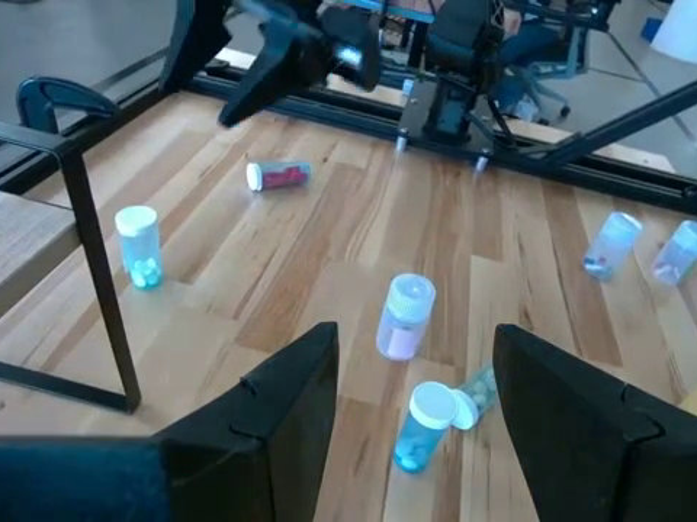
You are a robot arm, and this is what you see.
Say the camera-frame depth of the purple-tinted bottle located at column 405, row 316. 31.8 centimetres
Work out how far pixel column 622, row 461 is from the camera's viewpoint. 5.9 centimetres
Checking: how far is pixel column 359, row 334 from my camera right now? 36.7 centimetres
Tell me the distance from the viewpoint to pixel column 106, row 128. 53.0 centimetres
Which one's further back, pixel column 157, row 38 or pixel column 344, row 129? pixel column 157, row 38
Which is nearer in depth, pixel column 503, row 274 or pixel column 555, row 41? pixel column 503, row 274
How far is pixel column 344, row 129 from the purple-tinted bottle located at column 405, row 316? 37.8 centimetres
